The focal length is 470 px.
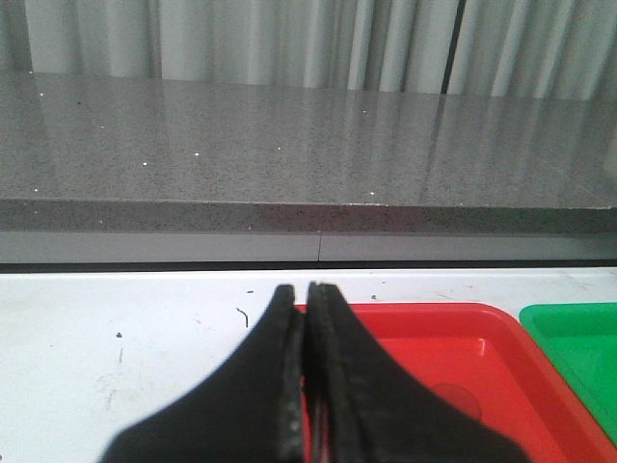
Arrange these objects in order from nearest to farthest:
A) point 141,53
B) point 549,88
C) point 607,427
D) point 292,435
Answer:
point 292,435 → point 607,427 → point 141,53 → point 549,88

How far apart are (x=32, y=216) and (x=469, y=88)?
3.472ft

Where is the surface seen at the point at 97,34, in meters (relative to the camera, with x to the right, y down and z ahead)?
(-0.470, -0.390, 1.059)

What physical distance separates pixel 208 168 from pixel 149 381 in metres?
0.303

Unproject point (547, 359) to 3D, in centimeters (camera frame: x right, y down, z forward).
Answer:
(22.3, 14.0, 44.8)

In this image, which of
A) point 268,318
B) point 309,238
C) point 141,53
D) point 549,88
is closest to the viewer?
point 268,318

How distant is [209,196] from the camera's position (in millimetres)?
565

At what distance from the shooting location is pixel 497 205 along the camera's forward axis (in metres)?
0.601

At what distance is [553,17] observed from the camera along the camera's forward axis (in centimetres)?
117.3

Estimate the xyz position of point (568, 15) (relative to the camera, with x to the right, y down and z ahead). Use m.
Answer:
(0.632, -0.474, 1.163)

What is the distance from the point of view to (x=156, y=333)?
487 millimetres

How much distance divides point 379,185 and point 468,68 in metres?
0.728

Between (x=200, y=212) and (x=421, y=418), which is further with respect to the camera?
(x=200, y=212)

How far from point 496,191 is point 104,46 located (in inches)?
35.34

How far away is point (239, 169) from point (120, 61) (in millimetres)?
609

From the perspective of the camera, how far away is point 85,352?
1.494ft

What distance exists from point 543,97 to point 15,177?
1222mm

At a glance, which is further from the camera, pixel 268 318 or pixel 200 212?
pixel 200 212

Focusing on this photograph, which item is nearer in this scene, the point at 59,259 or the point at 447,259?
the point at 59,259

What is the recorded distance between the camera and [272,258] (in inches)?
24.19

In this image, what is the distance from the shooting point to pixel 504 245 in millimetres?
635

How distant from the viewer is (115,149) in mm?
683

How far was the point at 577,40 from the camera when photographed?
48.33 inches
